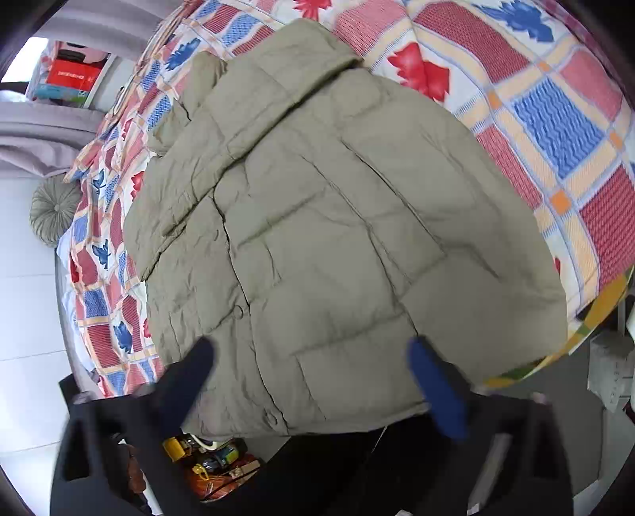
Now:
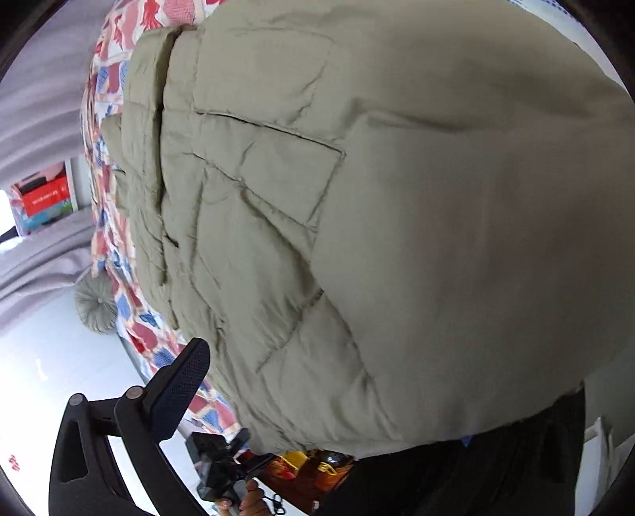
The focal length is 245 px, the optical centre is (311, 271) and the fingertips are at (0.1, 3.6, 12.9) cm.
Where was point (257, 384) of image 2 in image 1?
[286, 365]
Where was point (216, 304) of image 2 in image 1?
[252, 287]
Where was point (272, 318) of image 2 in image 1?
[353, 320]
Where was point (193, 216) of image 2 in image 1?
[287, 211]
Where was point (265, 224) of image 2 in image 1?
[378, 262]
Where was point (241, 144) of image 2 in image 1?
[388, 206]
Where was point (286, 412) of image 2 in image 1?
[316, 393]
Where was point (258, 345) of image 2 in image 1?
[312, 333]
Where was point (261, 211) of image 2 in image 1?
[379, 252]
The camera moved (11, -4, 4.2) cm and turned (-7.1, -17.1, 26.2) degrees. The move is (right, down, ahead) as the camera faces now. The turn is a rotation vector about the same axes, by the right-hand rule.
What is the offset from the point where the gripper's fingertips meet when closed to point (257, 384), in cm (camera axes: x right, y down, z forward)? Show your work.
Same point in image 1: (286, 365)
Lens distortion: small
Without the rotation = (286, 365) rotated by (7.1, 17.1, -26.2) degrees = (395, 320)
Parallax in x = 395 - 257 = 138 px
Pixels from centre = 395 - 311 = 84 px
Depth = (focal length × move right - pixels from centre × move ahead) / parallax = (245 × 11 - 84 × 4.2) / 138 = (2695 - 352.8) / 138 = 2342.2 / 138 = 17.0 cm
Right of the camera ≈ -4.1 cm
Down from the camera ≈ 8.6 cm
Offset = (right, down, depth) - fingertips = (-4.1, 8.6, 17.0) - (0.1, 3.6, 12.9) = (-4.2, 5.0, 4.1) cm
Is that point where the fingertips would close? no
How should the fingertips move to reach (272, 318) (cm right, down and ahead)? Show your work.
Same point in image 1: (353, 320)
Lens distortion: small
Without the rotation = (353, 320) rotated by (7.1, 17.1, -26.2) degrees = (444, 250)
Parallax in x = 444 - 272 = 172 px
Pixels from centre = 444 - 311 = 133 px
Depth = (focal length × move right - pixels from centre × move ahead) / parallax = (245 × 11 - 133 × 4.2) / 172 = (2695 - 558.6) / 172 = 2136.4 / 172 = 12.4 cm
Right of the camera = (x - centre x) × depth / focal length = (272 - 311) × 12.4 / 245 = -2.0 cm
Down from the camera = (y - centre y) × depth / focal length = (318 - 271) × 12.4 / 245 = 2.4 cm
Offset = (right, down, depth) - fingertips = (-2.0, 2.4, 12.4) - (0.1, 3.6, 12.9) = (-2.1, -1.2, -0.5) cm
Is that point where the fingertips would close? maybe
